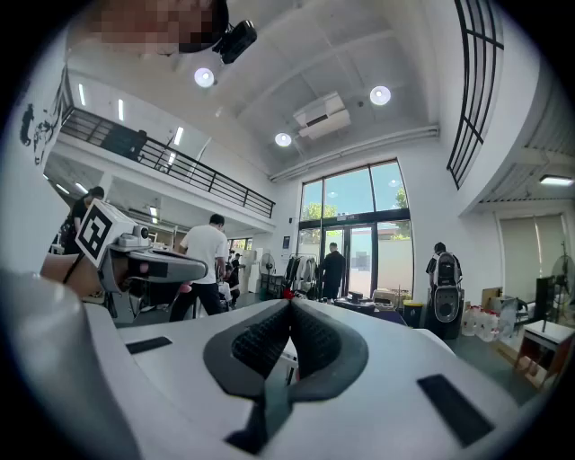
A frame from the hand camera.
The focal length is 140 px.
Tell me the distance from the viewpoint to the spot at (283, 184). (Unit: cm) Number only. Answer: 690.0
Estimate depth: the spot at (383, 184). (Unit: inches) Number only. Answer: 161.7
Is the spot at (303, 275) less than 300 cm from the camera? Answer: no
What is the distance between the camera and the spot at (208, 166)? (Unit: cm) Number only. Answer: 453.8
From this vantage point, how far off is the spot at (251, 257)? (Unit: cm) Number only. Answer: 630.5
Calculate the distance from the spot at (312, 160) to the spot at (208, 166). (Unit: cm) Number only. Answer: 419.2
